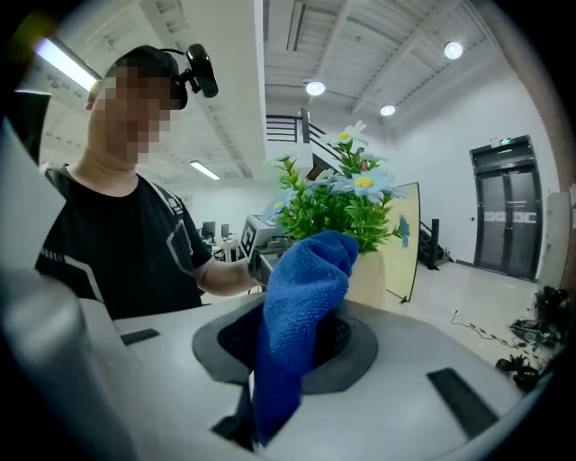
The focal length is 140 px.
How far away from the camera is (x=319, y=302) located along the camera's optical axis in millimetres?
72

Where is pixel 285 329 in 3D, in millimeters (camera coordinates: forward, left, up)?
(69, 2, -61)

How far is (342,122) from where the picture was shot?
13.841 feet

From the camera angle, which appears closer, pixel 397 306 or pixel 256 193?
pixel 397 306

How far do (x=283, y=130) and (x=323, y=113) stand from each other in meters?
2.51

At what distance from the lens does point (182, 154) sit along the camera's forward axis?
2470 mm

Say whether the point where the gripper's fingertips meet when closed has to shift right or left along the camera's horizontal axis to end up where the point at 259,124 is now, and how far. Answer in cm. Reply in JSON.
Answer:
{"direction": "left", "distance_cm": 36.3}

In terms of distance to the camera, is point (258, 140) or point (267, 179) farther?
point (267, 179)

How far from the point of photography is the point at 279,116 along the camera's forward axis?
290.7cm

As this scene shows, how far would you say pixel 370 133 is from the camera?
433.7 centimetres

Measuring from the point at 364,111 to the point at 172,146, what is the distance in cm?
673.0

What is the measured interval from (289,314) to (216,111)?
8.068 ft

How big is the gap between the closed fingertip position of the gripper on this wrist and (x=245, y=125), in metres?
2.00

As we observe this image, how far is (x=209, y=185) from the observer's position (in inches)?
156.32

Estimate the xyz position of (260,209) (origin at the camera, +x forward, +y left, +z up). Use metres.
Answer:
(4.222, 0.882, 0.547)

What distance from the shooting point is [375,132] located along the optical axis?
4358 mm

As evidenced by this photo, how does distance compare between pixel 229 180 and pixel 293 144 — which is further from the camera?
pixel 229 180

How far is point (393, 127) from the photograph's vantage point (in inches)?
159.46

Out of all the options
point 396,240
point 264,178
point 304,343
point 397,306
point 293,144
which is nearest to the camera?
point 304,343

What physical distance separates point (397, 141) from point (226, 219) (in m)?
7.17

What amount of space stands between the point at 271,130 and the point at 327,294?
3923 millimetres

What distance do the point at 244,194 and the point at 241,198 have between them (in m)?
0.14

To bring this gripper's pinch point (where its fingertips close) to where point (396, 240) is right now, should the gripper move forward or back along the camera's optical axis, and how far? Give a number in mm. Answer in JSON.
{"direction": "forward", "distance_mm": 1782}

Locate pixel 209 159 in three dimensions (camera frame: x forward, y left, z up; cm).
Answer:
(295.1, 200.7, 169.5)

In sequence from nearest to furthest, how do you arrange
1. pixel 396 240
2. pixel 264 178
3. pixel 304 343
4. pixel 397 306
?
pixel 304 343, pixel 397 306, pixel 396 240, pixel 264 178

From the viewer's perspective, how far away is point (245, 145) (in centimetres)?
195.5

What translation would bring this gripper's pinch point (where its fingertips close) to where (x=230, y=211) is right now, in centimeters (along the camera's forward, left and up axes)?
(398.7, 181.9, 54.3)
